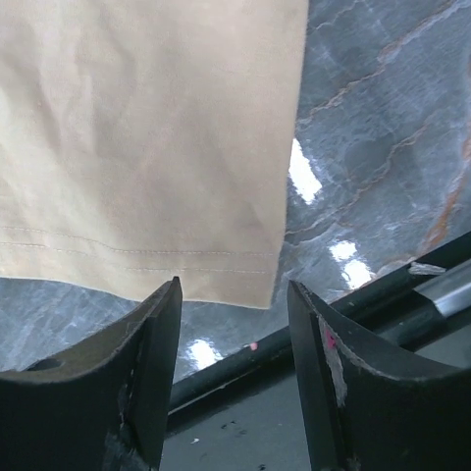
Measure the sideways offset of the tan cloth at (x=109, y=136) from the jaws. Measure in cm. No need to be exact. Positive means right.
-5
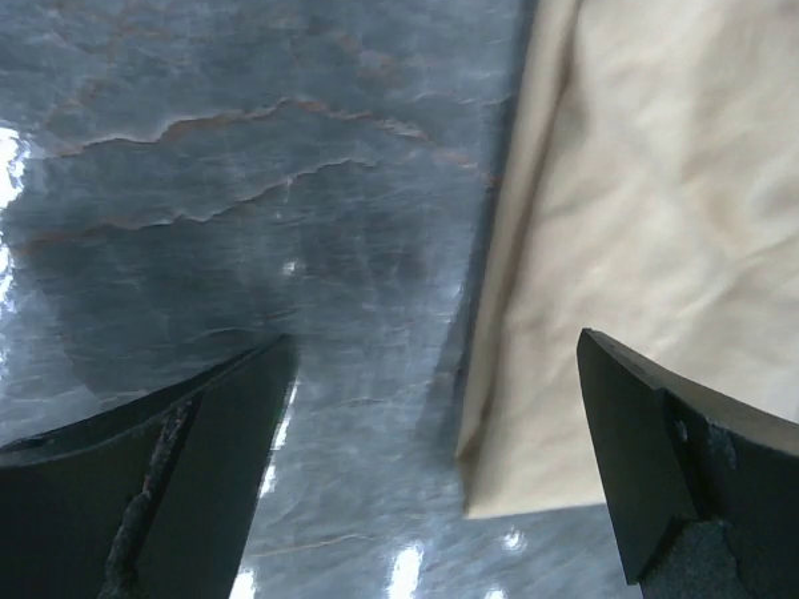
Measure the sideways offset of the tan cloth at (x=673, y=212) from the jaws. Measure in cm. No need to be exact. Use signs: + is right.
10
